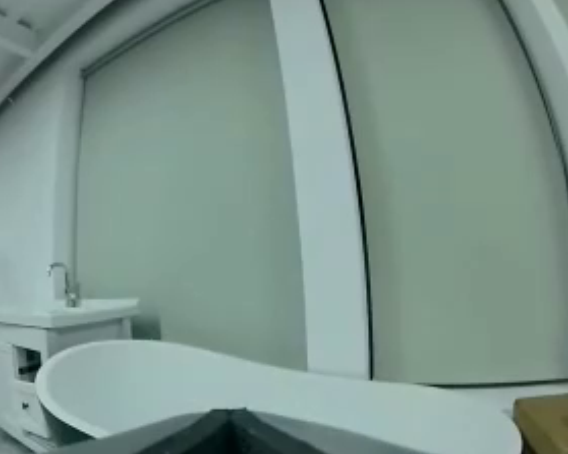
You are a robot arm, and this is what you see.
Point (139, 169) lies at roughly 1.6 m from the camera.
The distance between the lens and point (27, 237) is 1.7 m.
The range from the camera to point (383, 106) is 1.2 m.
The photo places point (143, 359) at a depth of 1.0 m.
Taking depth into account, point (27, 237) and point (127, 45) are 1.5 m apart.
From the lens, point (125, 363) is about 1.0 m away.
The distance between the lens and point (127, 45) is 1.8 m.
